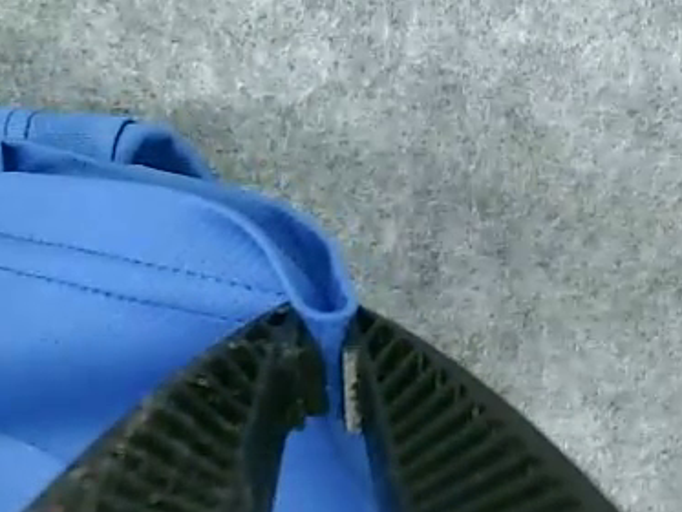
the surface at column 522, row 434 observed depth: 102 millimetres
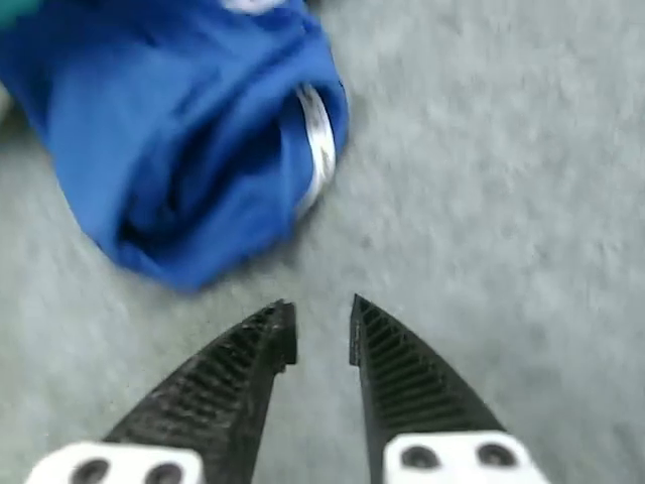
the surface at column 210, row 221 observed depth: 203 millimetres
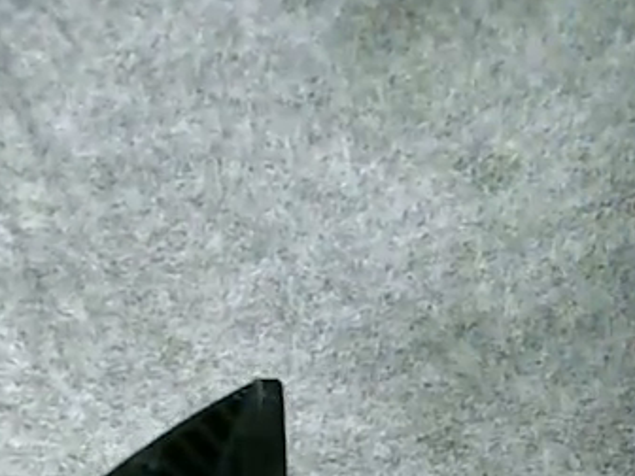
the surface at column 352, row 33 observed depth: 144 millimetres
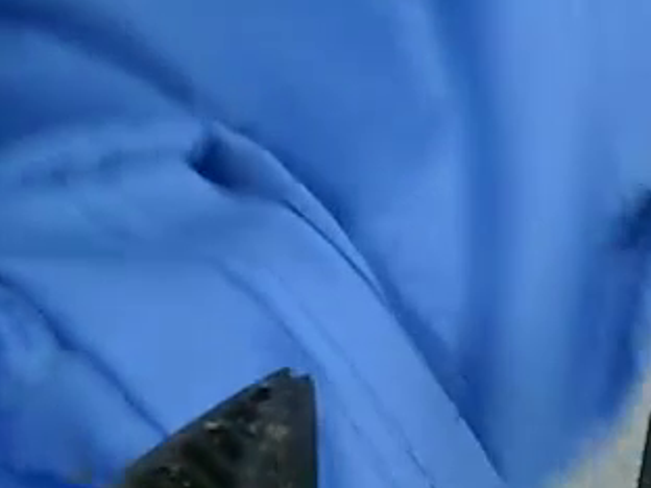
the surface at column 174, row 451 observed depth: 113 millimetres
